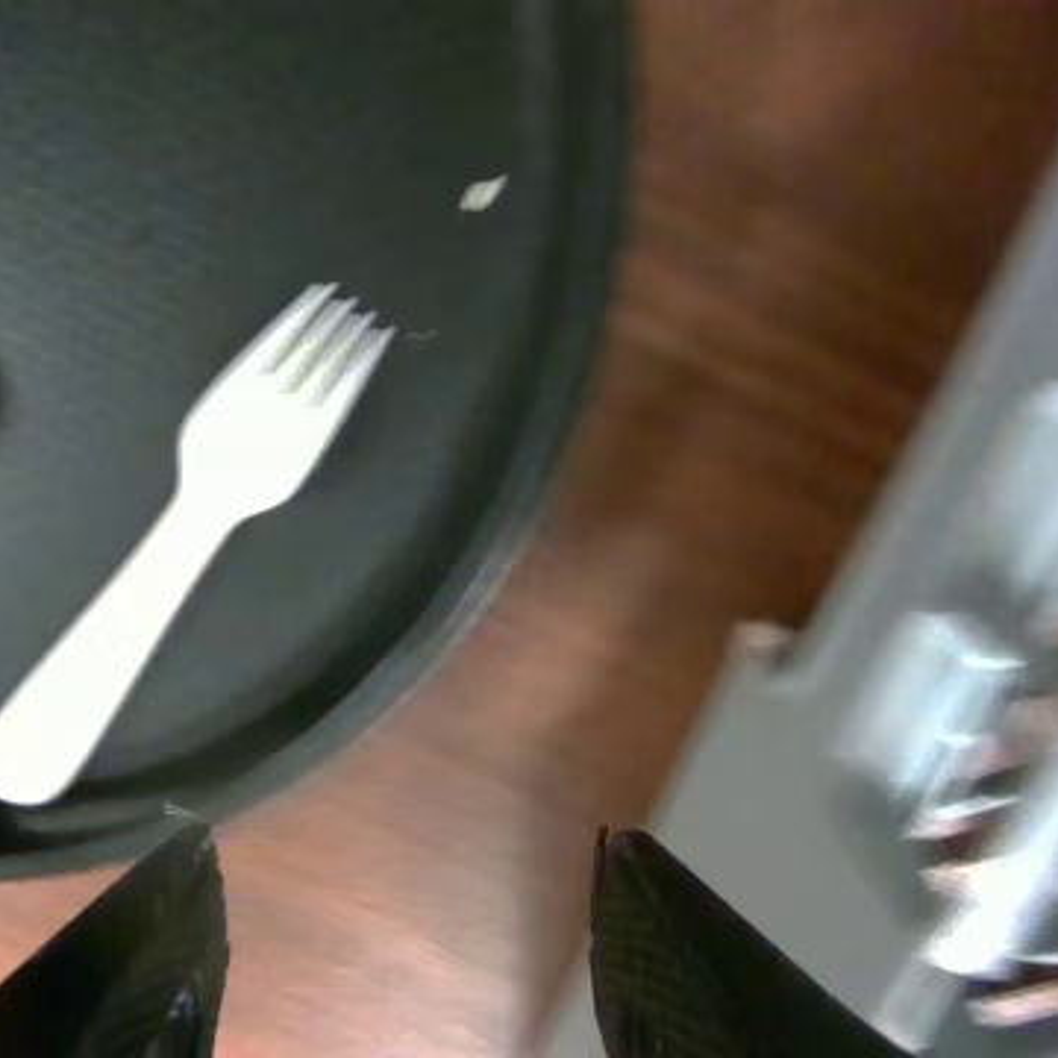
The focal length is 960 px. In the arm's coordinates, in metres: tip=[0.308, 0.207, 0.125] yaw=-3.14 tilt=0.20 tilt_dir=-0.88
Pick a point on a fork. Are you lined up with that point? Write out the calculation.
Fork: at (271, 412)
Spot straight below the gripper: (482, 547)
Gap right in the picture: about -0.048 m
Gap up in the picture: about 0.027 m
Picture right, in the arm's axes = (cos(yaw), sin(yaw)) = (cos(-3.14), sin(-3.14)) = (-1.000, -0.002)
Picture up, in the arm's axes = (-sin(yaw), cos(yaw)) = (0.002, -1.000)
Move = gap right * picture right + gap up * picture up = -0.048 * (-1.000, -0.002) + 0.027 * (0.002, -1.000) = (0.048, -0.027) m
New position = tip + move = (0.308, 0.207) + (0.048, -0.027) = (0.356, 0.180) m
Length of the move = sqrt(0.048^2 + (-0.027)^2) = 0.055 m
Lined up (within 0.02 m)? 0.055 >= 0.02, so no
